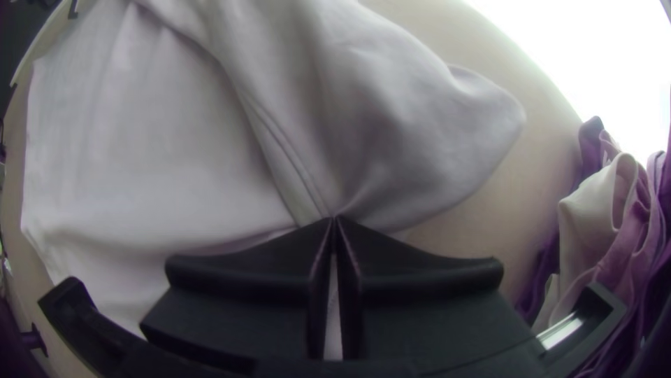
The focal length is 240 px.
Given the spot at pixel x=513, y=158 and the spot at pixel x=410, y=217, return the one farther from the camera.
the spot at pixel x=513, y=158
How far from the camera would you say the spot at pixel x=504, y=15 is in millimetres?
about 193 mm
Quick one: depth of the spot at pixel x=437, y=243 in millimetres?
about 121 mm
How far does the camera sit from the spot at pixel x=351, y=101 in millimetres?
about 126 mm
